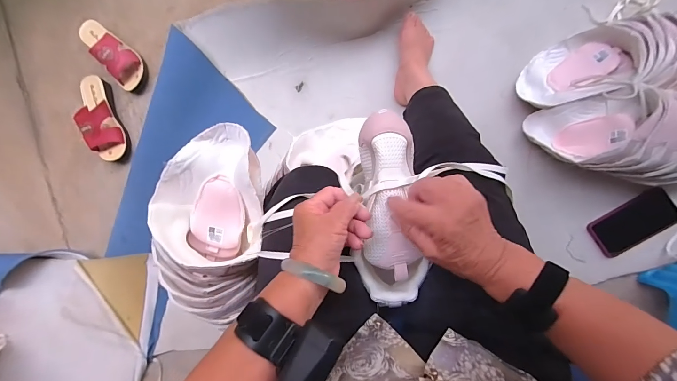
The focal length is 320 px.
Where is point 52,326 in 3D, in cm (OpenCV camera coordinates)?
(-71.9, 34.2, 79.7)

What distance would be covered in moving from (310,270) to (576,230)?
2.220ft

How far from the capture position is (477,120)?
733 millimetres

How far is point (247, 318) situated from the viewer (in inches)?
10.83

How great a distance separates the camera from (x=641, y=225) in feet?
2.174

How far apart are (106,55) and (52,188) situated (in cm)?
37.5

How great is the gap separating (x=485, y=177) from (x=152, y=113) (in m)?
0.727

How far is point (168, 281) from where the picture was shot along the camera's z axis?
18.81 inches

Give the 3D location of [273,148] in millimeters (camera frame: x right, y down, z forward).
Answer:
(-160, -102, 776)

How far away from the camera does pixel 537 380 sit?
319 millimetres

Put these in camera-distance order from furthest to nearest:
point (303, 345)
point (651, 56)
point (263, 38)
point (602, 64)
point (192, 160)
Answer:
point (263, 38) → point (602, 64) → point (651, 56) → point (192, 160) → point (303, 345)

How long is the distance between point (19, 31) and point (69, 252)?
64.7cm

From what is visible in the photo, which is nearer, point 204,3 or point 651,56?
point 651,56

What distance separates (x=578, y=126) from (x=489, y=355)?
1.765ft

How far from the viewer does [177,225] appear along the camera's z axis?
470 mm

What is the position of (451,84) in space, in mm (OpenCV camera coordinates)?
(265, -248, 741)

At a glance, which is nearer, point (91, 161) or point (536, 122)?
point (536, 122)

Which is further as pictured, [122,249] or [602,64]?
[122,249]

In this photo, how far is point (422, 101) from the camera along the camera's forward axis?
575 mm

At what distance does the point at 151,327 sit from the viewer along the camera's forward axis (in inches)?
30.74

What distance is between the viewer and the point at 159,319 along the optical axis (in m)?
0.785

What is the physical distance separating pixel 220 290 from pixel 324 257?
0.246 metres

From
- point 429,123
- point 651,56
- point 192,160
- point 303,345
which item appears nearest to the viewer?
point 303,345
